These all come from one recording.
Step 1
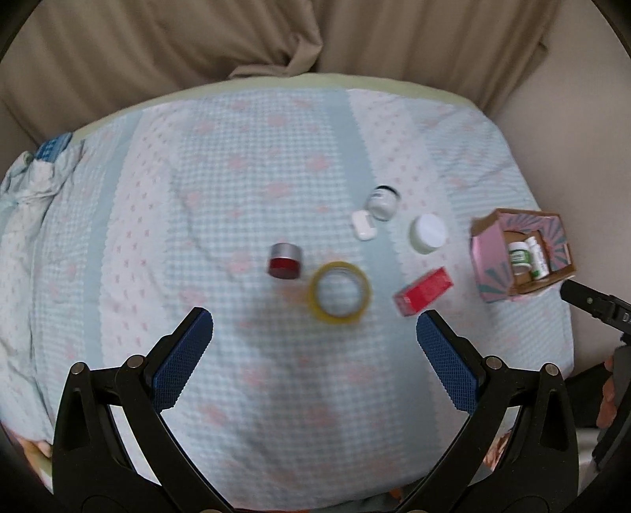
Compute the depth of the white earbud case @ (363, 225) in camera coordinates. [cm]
roughly 43.6 cm

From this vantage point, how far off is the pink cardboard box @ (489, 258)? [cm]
roughly 40.6 cm

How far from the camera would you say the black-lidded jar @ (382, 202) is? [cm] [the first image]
roughly 42.4 cm

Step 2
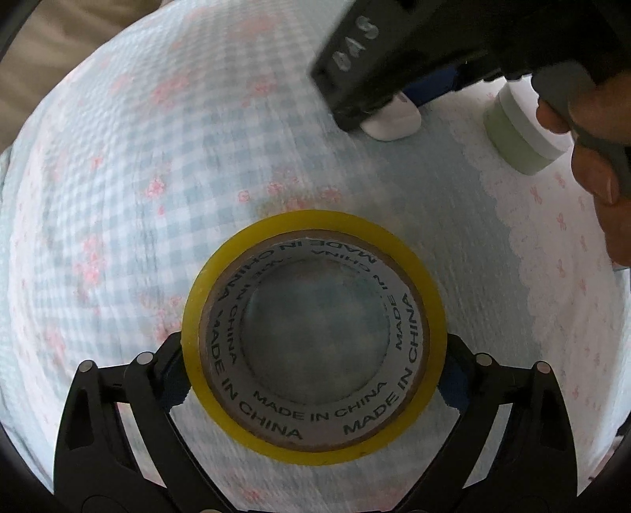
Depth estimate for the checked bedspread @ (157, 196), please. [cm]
roughly 13.6 cm

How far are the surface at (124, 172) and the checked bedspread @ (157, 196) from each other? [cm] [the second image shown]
roughly 5.4 cm

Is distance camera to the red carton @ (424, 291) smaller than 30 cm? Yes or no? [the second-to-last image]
no

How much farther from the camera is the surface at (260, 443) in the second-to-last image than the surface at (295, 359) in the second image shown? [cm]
16.9 cm

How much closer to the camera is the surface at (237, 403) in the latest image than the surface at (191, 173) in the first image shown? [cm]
36.8 cm

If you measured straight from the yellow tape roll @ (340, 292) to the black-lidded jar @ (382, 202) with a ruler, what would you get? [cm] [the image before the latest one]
roughly 17.7 cm

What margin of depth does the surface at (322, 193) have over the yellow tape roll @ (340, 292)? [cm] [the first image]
roughly 6.6 cm

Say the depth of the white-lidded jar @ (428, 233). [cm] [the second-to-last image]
roughly 41.5 cm

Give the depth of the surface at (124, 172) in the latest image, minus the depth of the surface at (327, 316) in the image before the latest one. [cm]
-22.8 cm

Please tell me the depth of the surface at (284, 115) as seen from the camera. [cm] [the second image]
roughly 14.5 cm

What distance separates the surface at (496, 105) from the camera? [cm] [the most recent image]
roughly 11.7 cm

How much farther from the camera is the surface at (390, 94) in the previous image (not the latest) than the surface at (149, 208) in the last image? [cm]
46.9 cm

